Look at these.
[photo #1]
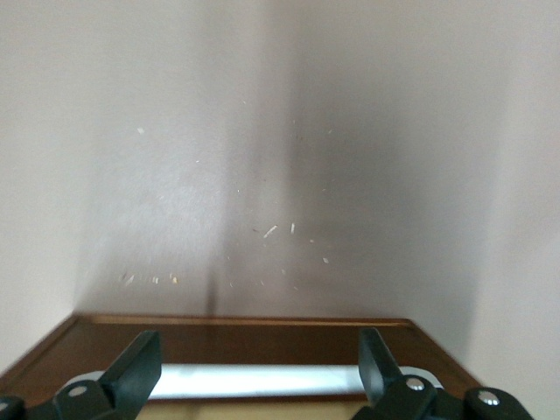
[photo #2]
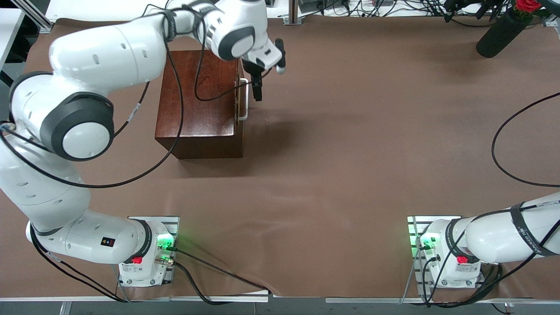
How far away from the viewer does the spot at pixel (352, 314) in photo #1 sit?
360 mm or so.
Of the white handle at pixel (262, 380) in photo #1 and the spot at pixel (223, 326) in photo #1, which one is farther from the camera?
The spot at pixel (223, 326) in photo #1.
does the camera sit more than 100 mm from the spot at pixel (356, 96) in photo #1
Yep.
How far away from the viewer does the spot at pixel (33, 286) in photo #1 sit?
Close to 315 mm.
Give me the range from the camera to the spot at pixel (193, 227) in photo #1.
The depth is 326 mm.
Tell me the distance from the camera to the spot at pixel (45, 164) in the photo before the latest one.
Depth: 301 mm.
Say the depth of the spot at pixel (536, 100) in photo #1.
Close to 352 mm.
